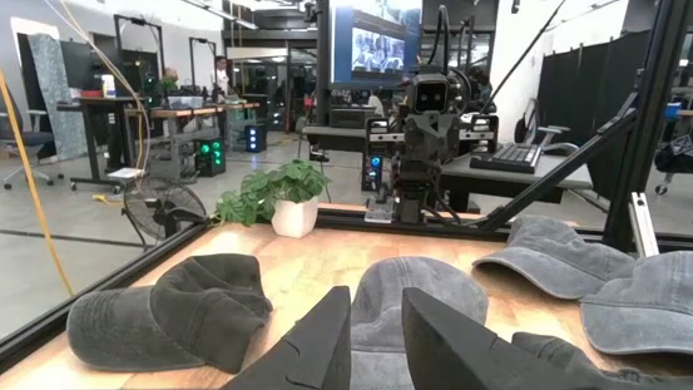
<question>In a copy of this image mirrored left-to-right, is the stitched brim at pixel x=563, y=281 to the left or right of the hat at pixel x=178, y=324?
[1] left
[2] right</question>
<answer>[1]</answer>
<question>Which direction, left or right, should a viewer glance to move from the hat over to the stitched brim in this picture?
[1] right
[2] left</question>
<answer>[1]</answer>
